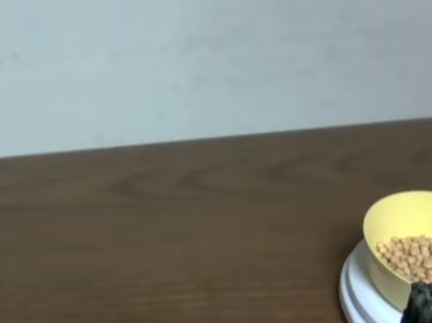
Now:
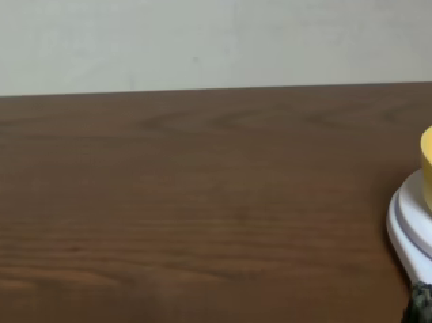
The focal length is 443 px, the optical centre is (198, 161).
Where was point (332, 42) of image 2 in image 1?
[287, 94]
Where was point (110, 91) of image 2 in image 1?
[79, 149]
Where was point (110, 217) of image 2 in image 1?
[87, 299]
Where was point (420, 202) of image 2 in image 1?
[366, 274]
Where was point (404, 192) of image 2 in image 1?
[353, 261]
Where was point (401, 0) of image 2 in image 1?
[348, 54]
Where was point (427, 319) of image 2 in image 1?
on the gripper
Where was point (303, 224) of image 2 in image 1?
[265, 294]
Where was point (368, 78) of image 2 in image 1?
[323, 123]
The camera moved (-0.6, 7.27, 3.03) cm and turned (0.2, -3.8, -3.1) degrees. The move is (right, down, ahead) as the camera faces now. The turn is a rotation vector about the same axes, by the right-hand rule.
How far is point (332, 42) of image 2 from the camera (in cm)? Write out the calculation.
Same point in image 1: (287, 94)
Lens distortion: small
With the camera's turn undone = (287, 94) rotated by (-0.2, 3.8, 3.1) degrees = (321, 100)
Disparity in y = 100 - 42 = 58 px
Pixels from centre = 100 - 161 = -61 px
Depth = (focal length · move down - pixels from centre · move ahead) / disparity = (443 · 7.27 - (-61) · 3.03) / 58 = (3220.61 - (-184.83)) / 58 = 3405.44 / 58 = 58.7 cm
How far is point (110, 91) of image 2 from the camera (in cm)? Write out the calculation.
Same point in image 1: (79, 149)
Lens distortion: small
With the camera's turn undone = (79, 149) rotated by (-0.2, 3.8, 3.1) degrees = (111, 145)
Disparity in y = 145 - 91 = 54 px
Pixels from centre = 145 - 161 = -16 px
Depth = (focal length · move down - pixels from centre · move ahead) / disparity = (443 · 7.27 - (-16) · 3.03) / 54 = (3220.61 - (-48.48)) / 54 = 3269.09 / 54 = 60.5 cm
